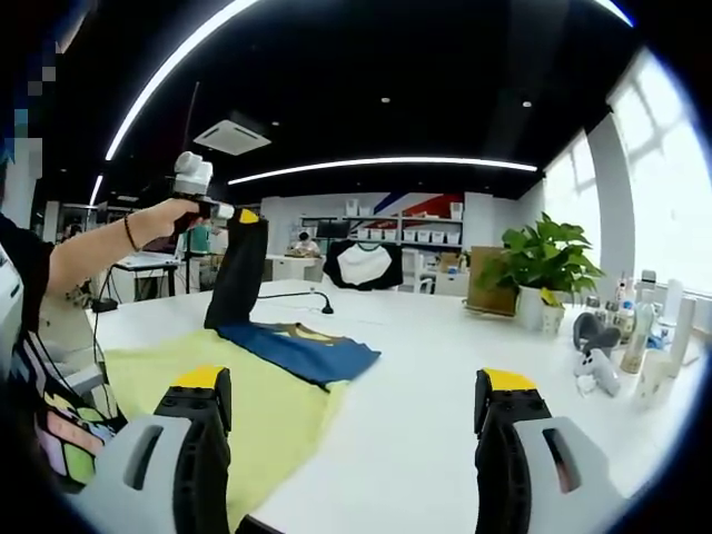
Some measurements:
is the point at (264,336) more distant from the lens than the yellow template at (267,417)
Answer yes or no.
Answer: yes
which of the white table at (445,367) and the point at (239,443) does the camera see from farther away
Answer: the white table at (445,367)
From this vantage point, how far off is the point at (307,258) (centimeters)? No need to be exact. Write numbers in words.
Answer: four hundred twenty-one centimetres
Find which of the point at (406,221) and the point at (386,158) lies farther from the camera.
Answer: the point at (406,221)
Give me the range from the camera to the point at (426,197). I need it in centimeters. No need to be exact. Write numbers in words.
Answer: five hundred thirteen centimetres
